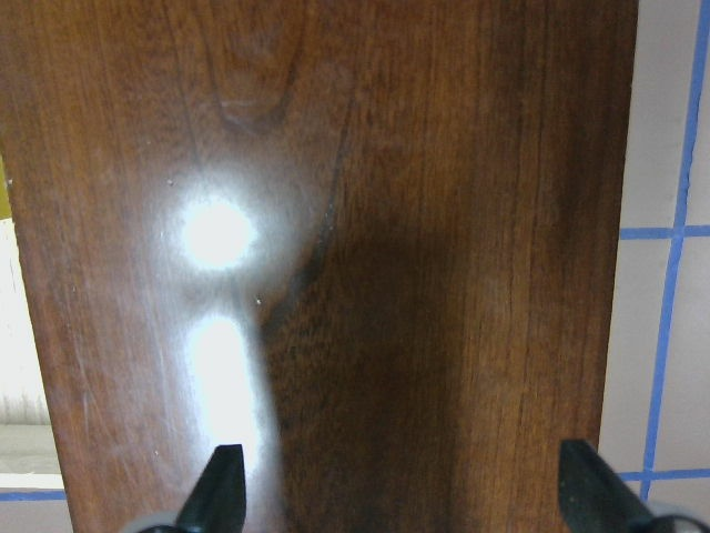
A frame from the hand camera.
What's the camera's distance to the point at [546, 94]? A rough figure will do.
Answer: 21 centimeters.
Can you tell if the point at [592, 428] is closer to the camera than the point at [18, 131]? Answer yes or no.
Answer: No.
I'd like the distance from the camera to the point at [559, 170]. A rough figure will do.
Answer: 21 centimeters.
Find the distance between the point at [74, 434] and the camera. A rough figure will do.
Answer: 24 centimeters.
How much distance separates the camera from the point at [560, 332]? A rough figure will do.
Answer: 23 centimeters.
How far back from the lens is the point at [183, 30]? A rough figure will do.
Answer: 20 centimeters.
